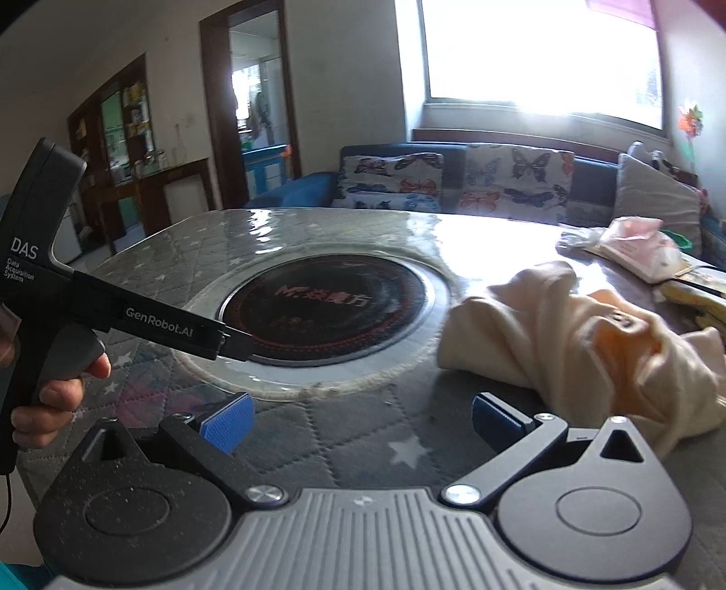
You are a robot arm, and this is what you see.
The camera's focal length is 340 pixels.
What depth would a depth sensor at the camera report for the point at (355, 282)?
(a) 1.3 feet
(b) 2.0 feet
a

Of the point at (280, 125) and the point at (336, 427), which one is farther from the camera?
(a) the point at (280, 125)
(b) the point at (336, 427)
a

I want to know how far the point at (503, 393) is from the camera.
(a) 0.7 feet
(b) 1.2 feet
a

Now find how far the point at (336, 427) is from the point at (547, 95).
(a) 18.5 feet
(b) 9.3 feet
b

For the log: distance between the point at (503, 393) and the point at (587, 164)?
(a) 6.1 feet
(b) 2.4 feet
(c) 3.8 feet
a

